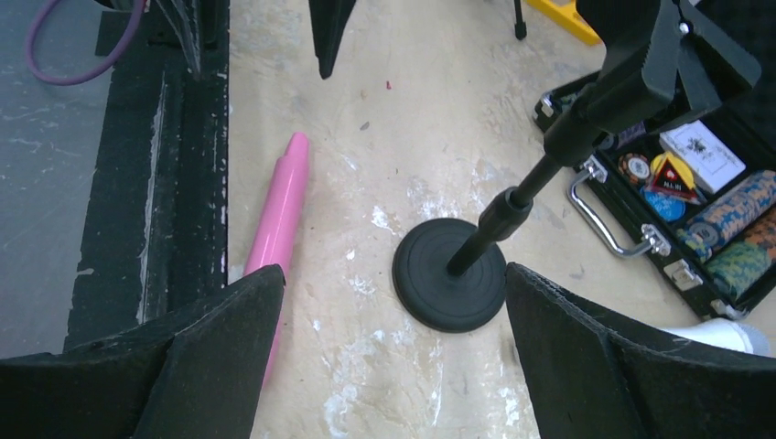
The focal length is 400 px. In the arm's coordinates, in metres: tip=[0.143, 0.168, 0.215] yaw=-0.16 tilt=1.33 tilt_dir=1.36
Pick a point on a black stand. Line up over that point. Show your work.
Black stand: pixel (658, 91)
Where the gripper would land: (349, 378)
Gap right in the image ≈ 0.073 m
Gap up in the image ≈ 0.045 m
Image right, in the arm's axes = (cos(yaw), sin(yaw)) = (cos(-0.16), sin(-0.16)) = (0.987, -0.159)
Image up, in the arm's axes = (-sin(yaw), cos(yaw)) = (0.159, 0.987)
Move = gap right * image right + gap up * image up = 0.073 * (0.987, -0.159) + 0.045 * (0.159, 0.987) = (0.079, 0.033) m
New position = tip + move = (0.143, 0.168) + (0.079, 0.033) = (0.222, 0.201) m
Length of the move = sqrt(0.079^2 + 0.033^2) = 0.086 m
Lined up to begin with (within 0.02 m)? 0.086 >= 0.02, so no
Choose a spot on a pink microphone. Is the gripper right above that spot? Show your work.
Pink microphone: pixel (281, 212)
Where the gripper would land: (349, 378)
Gap right in the image ≈ -0.067 m
Gap up in the image ≈ 0.127 m
Image right, in the arm's axes = (cos(yaw), sin(yaw)) = (cos(-0.16), sin(-0.16)) = (0.987, -0.159)
Image up, in the arm's axes = (-sin(yaw), cos(yaw)) = (0.159, 0.987)
Move = gap right * image right + gap up * image up = -0.067 * (0.987, -0.159) + 0.127 * (0.159, 0.987) = (-0.046, 0.136) m
New position = tip + move = (0.143, 0.168) + (-0.046, 0.136) = (0.097, 0.304) m
Length of the move = sqrt((-0.046)^2 + 0.136^2) = 0.144 m
Lined up (within 0.02 m)? 0.144 >= 0.02, so no
